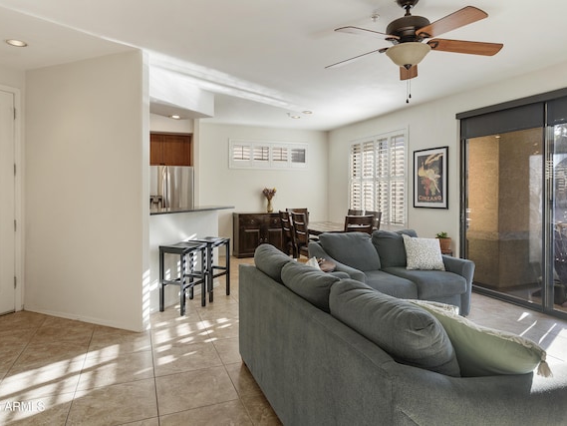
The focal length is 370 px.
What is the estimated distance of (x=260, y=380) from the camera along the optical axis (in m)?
2.32

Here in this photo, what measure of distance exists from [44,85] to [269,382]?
12.5 ft

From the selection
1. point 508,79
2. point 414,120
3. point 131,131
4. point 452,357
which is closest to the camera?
point 452,357

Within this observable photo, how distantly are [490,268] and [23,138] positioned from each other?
5.69 meters

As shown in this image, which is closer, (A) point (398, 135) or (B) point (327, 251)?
(B) point (327, 251)

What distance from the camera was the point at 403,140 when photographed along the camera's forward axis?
19.6 feet

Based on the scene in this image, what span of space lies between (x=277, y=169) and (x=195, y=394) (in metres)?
5.82

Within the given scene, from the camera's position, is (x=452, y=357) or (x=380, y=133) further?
(x=380, y=133)

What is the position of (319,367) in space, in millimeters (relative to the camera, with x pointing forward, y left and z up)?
(1516, -147, -632)

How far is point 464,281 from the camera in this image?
11.9 feet

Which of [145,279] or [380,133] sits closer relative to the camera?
[145,279]

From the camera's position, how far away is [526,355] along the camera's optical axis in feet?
3.93

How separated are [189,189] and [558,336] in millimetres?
5335

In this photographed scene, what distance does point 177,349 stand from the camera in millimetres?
3105

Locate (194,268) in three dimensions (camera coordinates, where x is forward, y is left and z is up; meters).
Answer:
(4.80, 1.14, -0.72)

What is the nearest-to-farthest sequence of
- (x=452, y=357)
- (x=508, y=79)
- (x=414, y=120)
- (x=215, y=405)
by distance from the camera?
(x=452, y=357)
(x=215, y=405)
(x=508, y=79)
(x=414, y=120)

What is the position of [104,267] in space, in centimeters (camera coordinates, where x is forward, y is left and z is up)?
(371, 177, -54)

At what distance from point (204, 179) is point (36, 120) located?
347cm

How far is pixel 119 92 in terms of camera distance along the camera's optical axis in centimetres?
359

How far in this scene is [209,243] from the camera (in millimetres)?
4455

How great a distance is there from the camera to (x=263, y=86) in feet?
15.4

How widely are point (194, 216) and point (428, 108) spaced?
3695mm

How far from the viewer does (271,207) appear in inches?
304
